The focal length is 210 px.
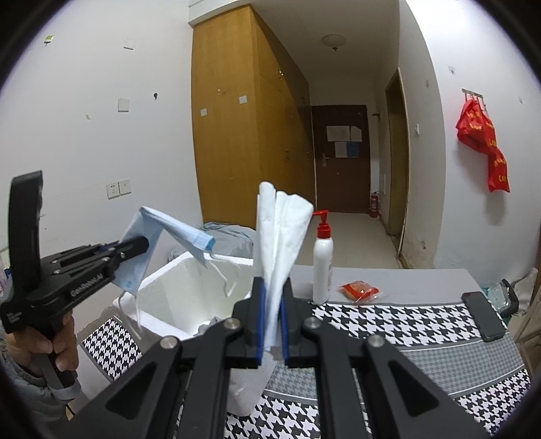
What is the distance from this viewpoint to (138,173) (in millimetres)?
1090

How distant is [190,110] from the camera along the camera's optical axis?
1443mm

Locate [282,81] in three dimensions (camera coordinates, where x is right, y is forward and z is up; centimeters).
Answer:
(12.8, 181.5, 160.6)

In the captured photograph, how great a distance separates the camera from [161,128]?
1.20m

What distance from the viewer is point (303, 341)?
6.9 centimetres

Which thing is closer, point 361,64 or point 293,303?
point 293,303

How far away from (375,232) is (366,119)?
207.8 cm

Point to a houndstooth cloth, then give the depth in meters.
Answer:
[406, 324], 0.315 meters

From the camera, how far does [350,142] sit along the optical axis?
3.34 meters

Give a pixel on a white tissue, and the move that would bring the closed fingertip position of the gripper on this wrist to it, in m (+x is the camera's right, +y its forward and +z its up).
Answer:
(281, 233), offset (0.005, 0.001, 0.034)

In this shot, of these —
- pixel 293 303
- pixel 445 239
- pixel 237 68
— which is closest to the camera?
pixel 293 303

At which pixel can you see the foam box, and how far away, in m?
(162, 314), 0.269 m

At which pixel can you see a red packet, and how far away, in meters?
(360, 290), 0.414 meters

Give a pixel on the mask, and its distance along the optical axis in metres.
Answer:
[175, 226], 0.190 metres

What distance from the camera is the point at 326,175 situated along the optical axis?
369.7 centimetres

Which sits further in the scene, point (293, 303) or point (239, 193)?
point (239, 193)

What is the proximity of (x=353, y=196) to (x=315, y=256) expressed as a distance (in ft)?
11.86

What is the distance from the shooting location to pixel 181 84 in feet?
4.19

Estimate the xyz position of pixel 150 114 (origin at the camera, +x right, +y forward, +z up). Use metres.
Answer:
(-0.827, 1.080, 0.794)

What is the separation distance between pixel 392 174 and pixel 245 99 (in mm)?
2076

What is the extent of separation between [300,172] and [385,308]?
246.4cm

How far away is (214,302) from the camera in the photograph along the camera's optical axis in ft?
1.14

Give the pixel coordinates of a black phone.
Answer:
(482, 316)
